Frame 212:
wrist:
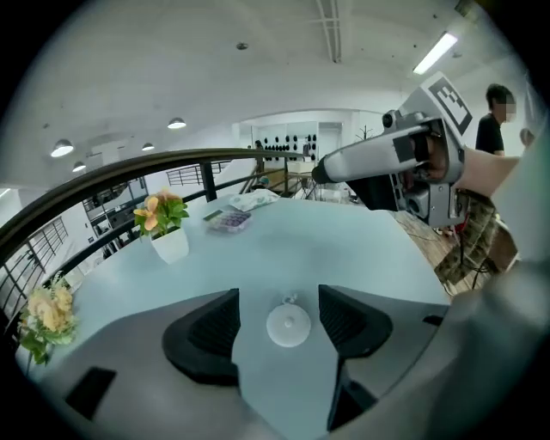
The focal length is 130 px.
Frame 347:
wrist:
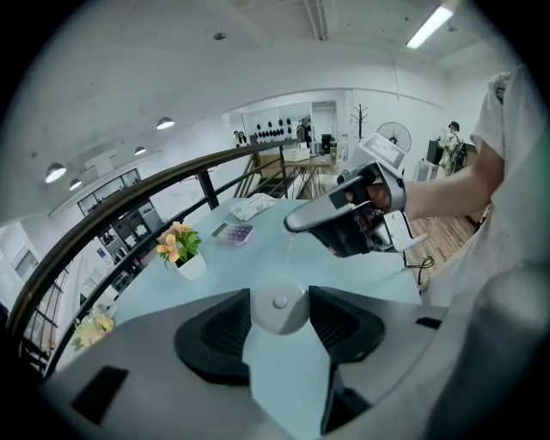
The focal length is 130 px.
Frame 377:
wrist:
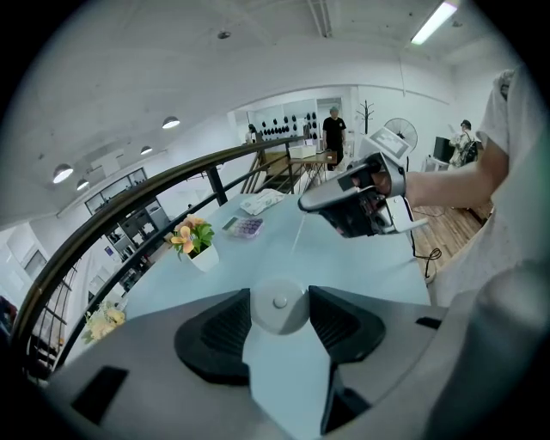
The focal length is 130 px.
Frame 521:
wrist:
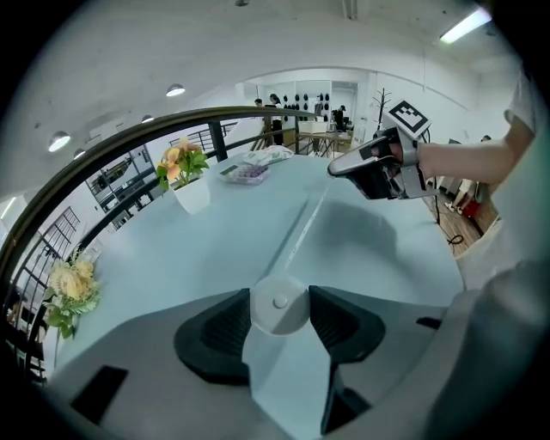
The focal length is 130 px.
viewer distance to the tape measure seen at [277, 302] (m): 0.1
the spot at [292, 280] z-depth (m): 0.1
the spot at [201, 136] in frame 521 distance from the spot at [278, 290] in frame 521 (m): 6.0
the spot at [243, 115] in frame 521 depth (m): 0.7
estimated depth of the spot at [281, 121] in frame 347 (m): 4.0
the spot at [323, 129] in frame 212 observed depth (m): 3.9
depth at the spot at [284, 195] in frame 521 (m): 0.3
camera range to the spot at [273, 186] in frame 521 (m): 0.3
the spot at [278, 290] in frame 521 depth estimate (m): 0.1
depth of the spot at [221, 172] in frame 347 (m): 2.6
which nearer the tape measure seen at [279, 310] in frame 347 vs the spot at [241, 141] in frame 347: tape measure seen at [279, 310] in frame 347
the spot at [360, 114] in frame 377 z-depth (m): 2.0
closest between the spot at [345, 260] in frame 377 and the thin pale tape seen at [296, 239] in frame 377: spot at [345, 260] in frame 377
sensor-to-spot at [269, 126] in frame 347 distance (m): 4.2
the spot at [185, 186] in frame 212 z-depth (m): 4.6
